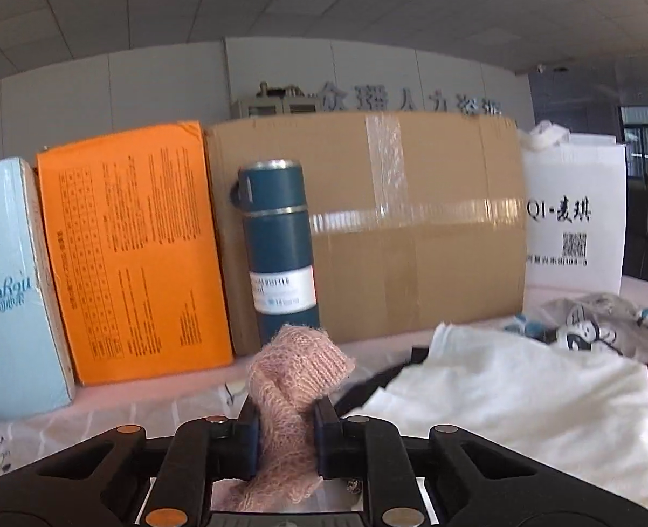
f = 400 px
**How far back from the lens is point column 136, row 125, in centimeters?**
About 347.3 cm.

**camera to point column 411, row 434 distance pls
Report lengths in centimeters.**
25.8 cm or so.

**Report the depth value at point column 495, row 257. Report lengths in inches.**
That's 20.3 in.

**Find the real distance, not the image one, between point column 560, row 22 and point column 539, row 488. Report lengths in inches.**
Estimated: 188.2 in.

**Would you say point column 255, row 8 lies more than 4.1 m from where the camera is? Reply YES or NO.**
NO.

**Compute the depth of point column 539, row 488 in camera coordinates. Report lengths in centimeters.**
It's roughly 5.6 cm from the lens.

